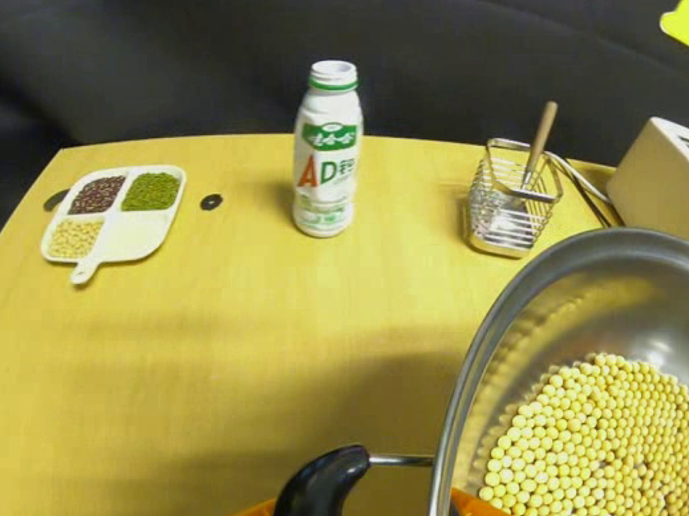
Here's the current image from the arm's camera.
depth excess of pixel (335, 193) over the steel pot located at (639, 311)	21.0 cm
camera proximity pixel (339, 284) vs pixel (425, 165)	pixel (339, 284)
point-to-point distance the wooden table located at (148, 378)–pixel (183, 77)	47.8 cm
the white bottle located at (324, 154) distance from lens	36.2 cm
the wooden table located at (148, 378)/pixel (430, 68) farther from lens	pixel (430, 68)
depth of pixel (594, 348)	20.2 cm
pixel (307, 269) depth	41.6 cm
